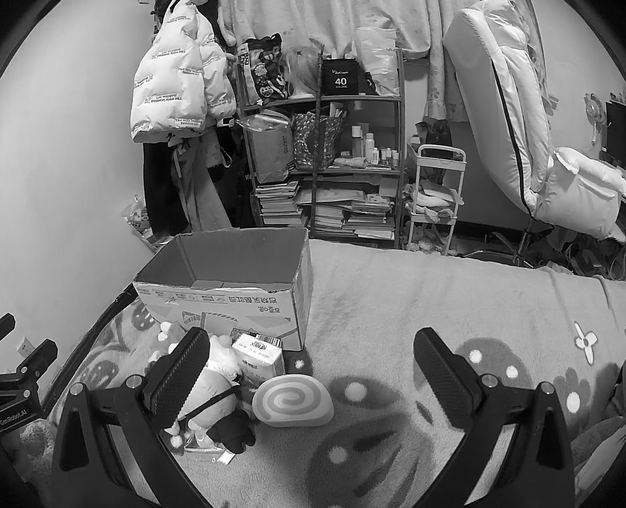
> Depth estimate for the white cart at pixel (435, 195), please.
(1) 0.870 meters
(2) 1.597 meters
(1) 0.870 meters
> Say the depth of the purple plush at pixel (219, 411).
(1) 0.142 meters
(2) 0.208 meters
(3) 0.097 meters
(2) 0.208 meters
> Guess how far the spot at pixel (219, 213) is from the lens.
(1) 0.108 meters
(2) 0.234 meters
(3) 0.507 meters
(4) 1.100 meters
(4) 1.100 meters
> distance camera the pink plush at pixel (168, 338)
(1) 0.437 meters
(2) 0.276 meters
(2) 0.276 meters
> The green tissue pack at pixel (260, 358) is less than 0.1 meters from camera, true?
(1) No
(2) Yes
(1) No
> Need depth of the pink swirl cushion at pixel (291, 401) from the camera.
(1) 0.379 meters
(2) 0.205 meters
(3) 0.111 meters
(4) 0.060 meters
(2) 0.205 meters
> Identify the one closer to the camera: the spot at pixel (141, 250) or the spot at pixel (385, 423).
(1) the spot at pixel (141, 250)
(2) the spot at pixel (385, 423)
(2) the spot at pixel (385, 423)
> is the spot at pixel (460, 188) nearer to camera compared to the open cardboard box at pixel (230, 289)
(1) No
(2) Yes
(1) No
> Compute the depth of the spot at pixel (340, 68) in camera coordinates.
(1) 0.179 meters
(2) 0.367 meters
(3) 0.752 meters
(3) 0.752 meters
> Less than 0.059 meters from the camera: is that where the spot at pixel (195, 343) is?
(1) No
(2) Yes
(1) No
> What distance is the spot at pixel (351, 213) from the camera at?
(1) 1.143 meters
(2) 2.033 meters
(1) 1.143 meters
